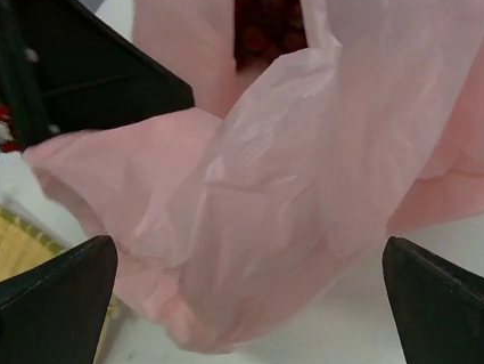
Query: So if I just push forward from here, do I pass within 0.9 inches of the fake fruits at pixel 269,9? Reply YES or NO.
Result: NO
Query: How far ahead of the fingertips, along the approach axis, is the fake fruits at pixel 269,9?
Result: 253 millimetres
